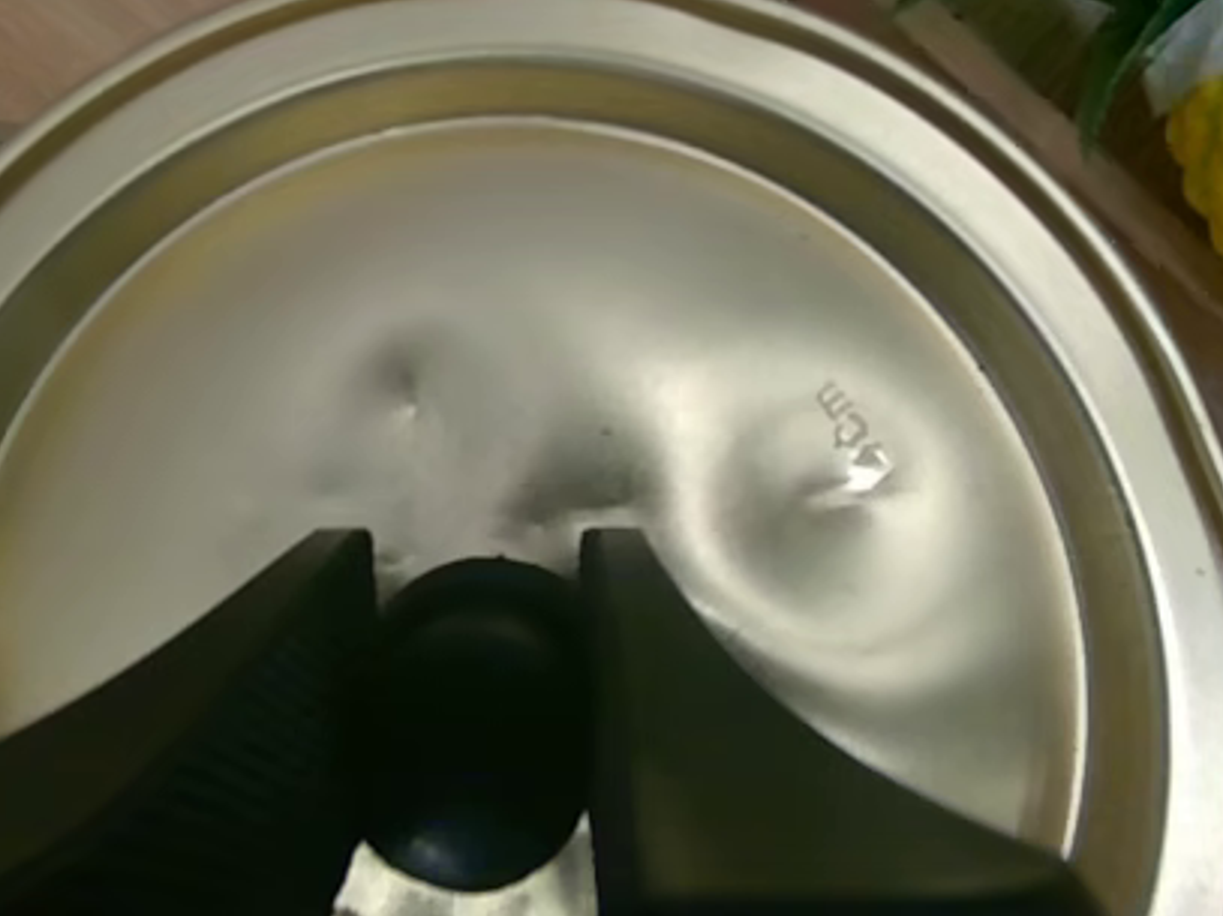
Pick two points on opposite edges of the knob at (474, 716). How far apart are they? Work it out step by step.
True span ≈ 3.2 cm
Edges: (474, 560), (474, 893)
Span in pixels = 893 - 560 = 333 px
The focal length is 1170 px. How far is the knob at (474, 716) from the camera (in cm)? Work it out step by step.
Distance = focal length × true span / span in pixels = 1170 × 3.2 / 333 = 11.2 cm
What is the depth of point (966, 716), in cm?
12.8
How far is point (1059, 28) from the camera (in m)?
0.219
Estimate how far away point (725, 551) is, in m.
0.140
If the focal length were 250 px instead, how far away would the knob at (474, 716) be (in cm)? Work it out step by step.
Distance = focal length × true span / span in pixels = 250 × 3.2 / 333 = 2.4 cm
